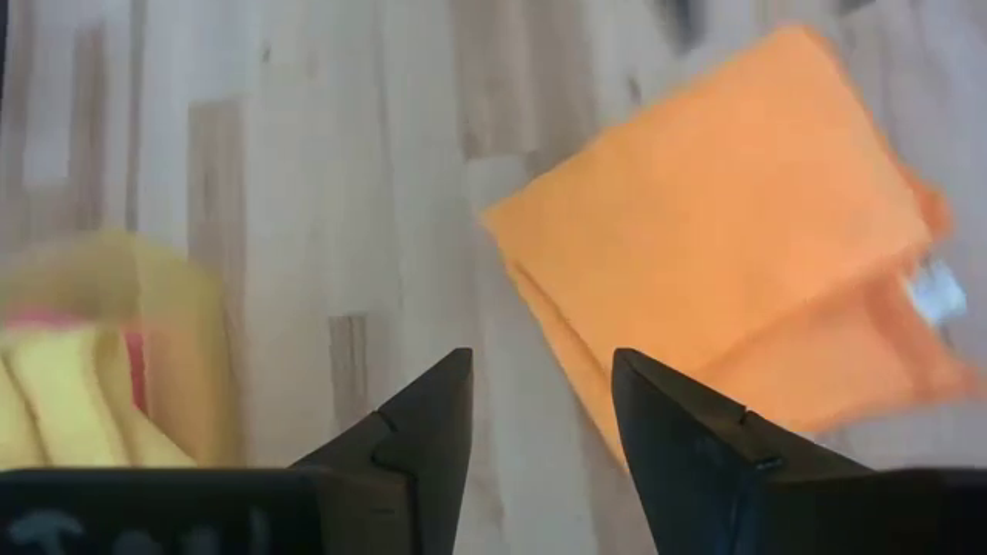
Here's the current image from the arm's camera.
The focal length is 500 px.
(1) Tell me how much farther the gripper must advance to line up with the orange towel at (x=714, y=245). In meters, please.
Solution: 0.155
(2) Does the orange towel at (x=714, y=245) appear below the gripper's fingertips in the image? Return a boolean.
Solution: False
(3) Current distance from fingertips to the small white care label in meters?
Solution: 0.246
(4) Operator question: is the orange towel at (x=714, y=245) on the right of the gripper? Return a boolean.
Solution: True
